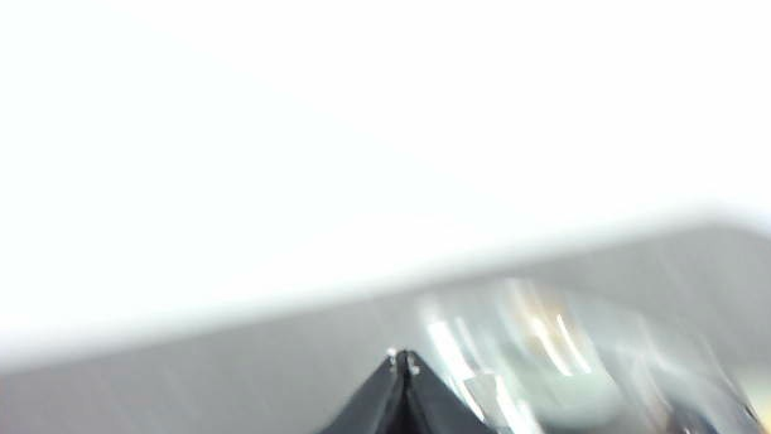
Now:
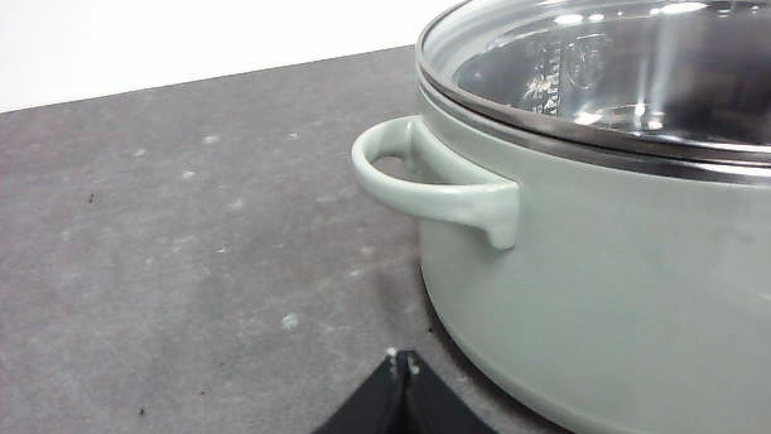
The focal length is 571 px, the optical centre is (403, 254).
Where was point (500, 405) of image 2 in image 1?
out of view
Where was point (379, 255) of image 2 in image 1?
out of view
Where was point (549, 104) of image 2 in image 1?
hidden
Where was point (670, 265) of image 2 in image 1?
out of view
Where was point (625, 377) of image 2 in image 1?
out of view
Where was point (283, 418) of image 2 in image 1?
out of view
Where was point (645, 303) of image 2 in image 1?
out of view
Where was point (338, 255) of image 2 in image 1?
out of view
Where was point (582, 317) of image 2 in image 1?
out of view
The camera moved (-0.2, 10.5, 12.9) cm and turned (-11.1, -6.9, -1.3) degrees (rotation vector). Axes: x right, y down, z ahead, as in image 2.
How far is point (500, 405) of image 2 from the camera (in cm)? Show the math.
Match in image 1: out of view, so can't triangulate
Estimated depth ≈ 26.3 cm
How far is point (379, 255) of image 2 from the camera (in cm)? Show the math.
Match in image 1: out of view, so can't triangulate
Estimated depth ≈ 37.1 cm
